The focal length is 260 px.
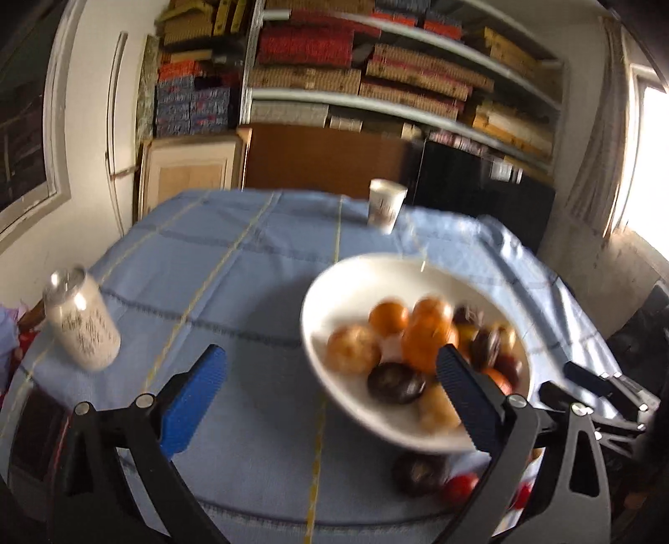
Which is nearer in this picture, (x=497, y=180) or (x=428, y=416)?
(x=428, y=416)

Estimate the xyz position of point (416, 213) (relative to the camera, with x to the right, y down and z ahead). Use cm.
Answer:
(20.8, -15.2, 58.9)

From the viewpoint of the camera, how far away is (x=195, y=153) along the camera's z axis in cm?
107.6

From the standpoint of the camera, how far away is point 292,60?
0.87m

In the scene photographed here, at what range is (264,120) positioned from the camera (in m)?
1.12

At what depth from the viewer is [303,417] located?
18.4 cm

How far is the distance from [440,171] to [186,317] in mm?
1252

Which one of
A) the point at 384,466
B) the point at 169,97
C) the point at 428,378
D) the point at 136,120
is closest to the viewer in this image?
the point at 384,466

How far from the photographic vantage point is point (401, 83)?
994 mm

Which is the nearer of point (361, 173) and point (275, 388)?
point (275, 388)

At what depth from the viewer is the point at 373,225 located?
49.8cm

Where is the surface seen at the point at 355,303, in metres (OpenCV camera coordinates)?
(0.028, 0.031, 0.292)

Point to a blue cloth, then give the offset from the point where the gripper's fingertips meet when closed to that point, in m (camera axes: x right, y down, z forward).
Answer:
(251, 268), offset (-0.108, -0.045, 0.208)

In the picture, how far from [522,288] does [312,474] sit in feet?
1.48

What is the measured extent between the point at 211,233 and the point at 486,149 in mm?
1549

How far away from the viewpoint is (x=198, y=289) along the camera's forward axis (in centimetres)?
28.7

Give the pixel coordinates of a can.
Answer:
(82, 320)

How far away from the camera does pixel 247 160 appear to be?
3.804ft

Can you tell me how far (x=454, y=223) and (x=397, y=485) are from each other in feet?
1.99
